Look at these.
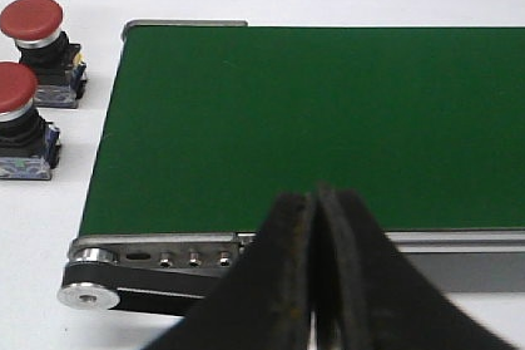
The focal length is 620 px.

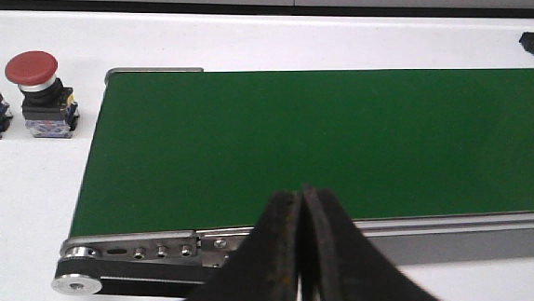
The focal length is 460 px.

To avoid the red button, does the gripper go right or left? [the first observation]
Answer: right
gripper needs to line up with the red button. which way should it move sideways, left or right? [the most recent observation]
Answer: left
